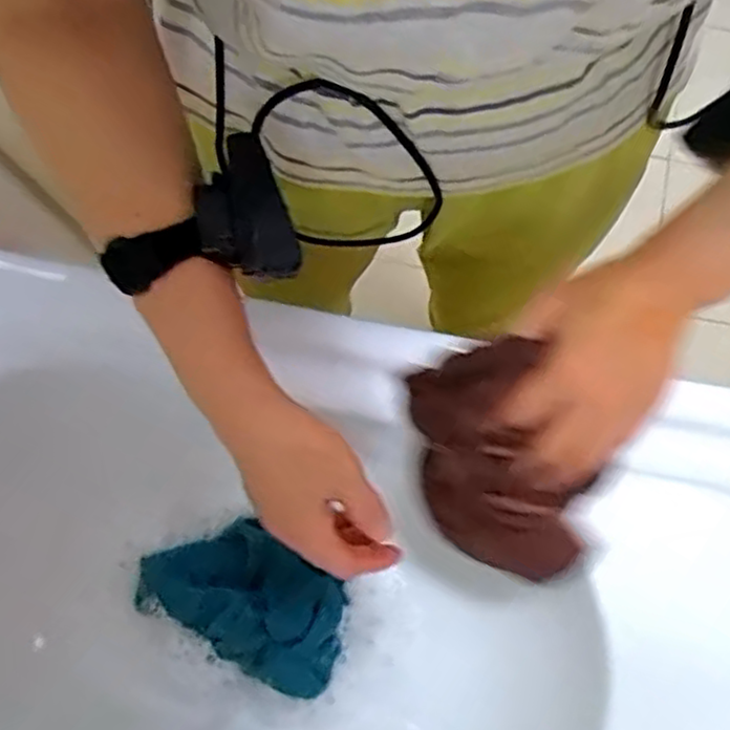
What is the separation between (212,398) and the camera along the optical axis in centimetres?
37.4

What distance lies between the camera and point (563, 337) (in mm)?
435

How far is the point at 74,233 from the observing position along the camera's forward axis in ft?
3.787

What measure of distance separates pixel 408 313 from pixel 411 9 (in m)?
0.828

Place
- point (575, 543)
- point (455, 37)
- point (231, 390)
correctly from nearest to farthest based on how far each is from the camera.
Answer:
point (455, 37)
point (231, 390)
point (575, 543)

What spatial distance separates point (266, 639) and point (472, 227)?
373 mm

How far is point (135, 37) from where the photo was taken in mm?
337

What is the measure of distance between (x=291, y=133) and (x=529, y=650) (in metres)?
0.402

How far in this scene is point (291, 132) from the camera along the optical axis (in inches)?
16.93

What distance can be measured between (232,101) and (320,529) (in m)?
0.253

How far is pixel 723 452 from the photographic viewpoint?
1.625 ft

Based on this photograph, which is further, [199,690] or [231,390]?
[199,690]

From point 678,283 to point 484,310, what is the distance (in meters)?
0.361

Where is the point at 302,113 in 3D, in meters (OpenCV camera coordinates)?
(-0.036, -0.144, 0.419)

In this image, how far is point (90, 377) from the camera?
22.68 inches

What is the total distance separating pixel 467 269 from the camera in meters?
0.683

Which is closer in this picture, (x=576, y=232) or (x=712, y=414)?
(x=712, y=414)

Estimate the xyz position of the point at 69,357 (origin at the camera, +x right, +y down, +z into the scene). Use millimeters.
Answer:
(-231, -6, 570)

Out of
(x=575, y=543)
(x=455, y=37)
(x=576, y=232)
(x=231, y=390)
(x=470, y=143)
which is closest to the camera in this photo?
(x=455, y=37)

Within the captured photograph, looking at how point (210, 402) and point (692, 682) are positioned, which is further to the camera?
point (692, 682)

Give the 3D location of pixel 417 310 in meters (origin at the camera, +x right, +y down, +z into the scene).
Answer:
(0.077, -0.079, 1.067)

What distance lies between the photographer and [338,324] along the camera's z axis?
49.6cm

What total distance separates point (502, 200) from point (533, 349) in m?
0.153
